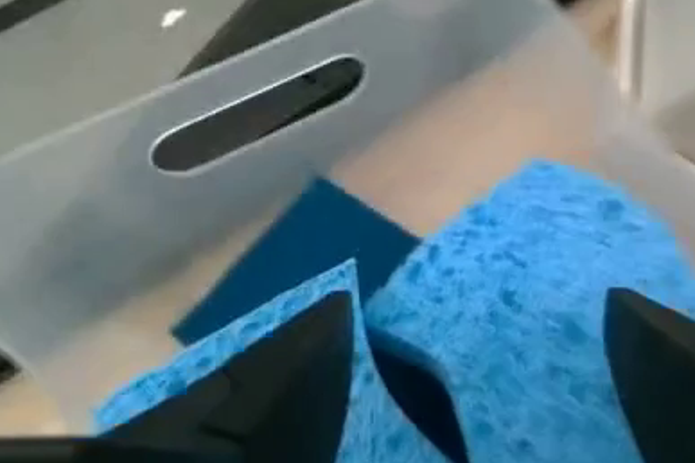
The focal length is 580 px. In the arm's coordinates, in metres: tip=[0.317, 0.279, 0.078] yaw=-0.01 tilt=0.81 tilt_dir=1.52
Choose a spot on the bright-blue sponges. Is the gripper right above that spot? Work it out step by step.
Bright-blue sponges: at (543, 291)
Where the gripper would land: (466, 328)
Error right in the image ≈ 0.016 m
Error up in the image ≈ 0.007 m
Image right, in the arm's axes = (cos(yaw), sin(yaw)) = (cos(-0.01), sin(-0.01)) = (1.000, -0.010)
Image up, in the arm's axes = (-sin(yaw), cos(yaw)) = (0.010, 1.000)
Move = error right * image right + error up * image up = 0.016 * (1.000, -0.010) + 0.007 * (0.010, 1.000) = (0.016, 0.007) m
New position = tip + move = (0.317, 0.279) + (0.016, 0.007) = (0.333, 0.286) m
Distance to move = sqrt(0.016^2 + 0.007^2) = 0.017 m
Lined up (within 0.02 m)? 0.017 < 0.02, so yes
